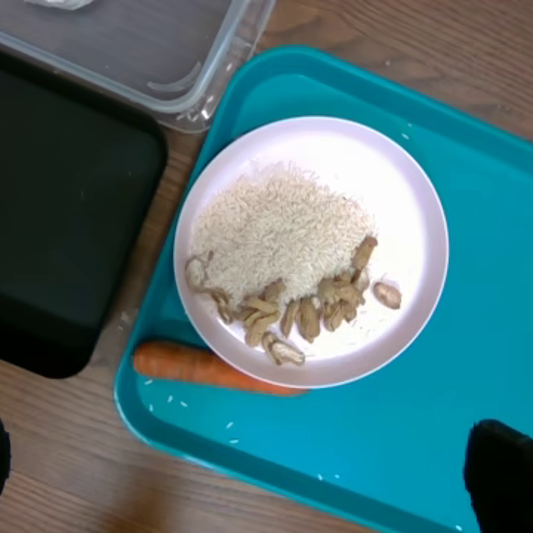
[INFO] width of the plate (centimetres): 18.8
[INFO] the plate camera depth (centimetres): 32.8
